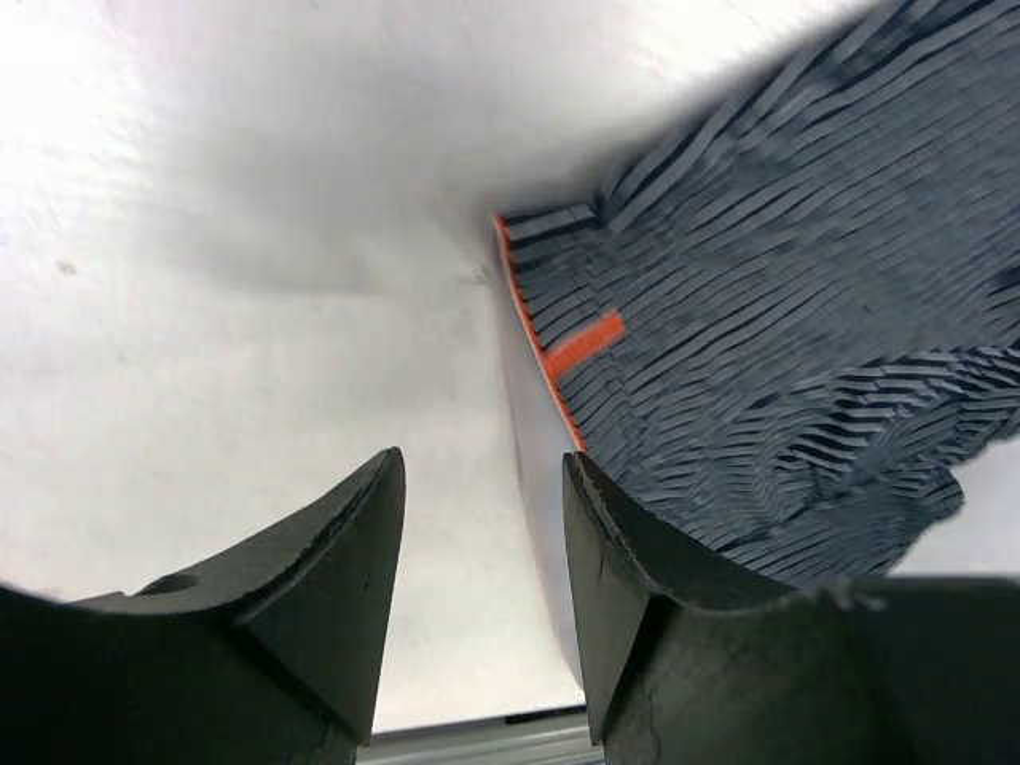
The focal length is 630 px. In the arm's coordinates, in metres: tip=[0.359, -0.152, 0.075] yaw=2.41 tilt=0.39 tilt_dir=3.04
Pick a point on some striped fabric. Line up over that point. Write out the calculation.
Striped fabric: pixel (805, 258)
Going straight down, the gripper lands at: (432, 331)
Offset right in the image ~ 0.134 m
Offset up in the image ~ 0.006 m
Image right, in the arm's axes = (cos(yaw), sin(yaw)) = (cos(2.41), sin(2.41)) = (-0.744, 0.668)
Image up, in the arm's axes = (-sin(yaw), cos(yaw)) = (-0.668, -0.744)
Move = offset right * image right + offset up * image up = 0.134 * (-0.744, 0.668) + 0.006 * (-0.668, -0.744) = (-0.104, 0.085) m
Goal = tip + move = (0.359, -0.152) + (-0.104, 0.085) = (0.255, -0.067) m
Distance to move = sqrt((-0.104)**2 + 0.085**2) = 0.134 m
Lined up before moving (within 0.02 m)? 0.134 >= 0.02, so no
